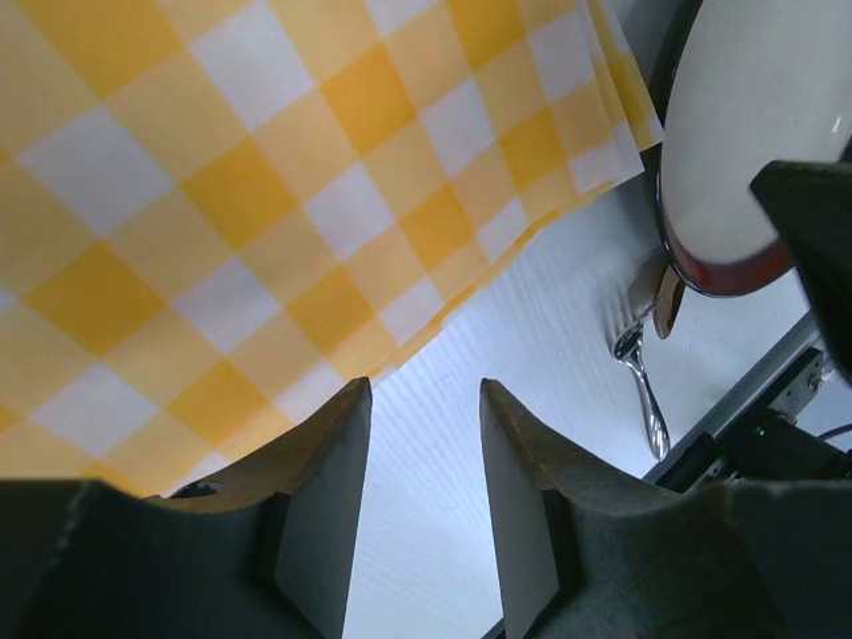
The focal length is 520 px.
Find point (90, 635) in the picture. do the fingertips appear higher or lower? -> higher
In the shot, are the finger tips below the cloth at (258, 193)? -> yes
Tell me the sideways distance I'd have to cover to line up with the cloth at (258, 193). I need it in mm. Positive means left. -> 49
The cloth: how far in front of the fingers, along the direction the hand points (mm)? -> 51
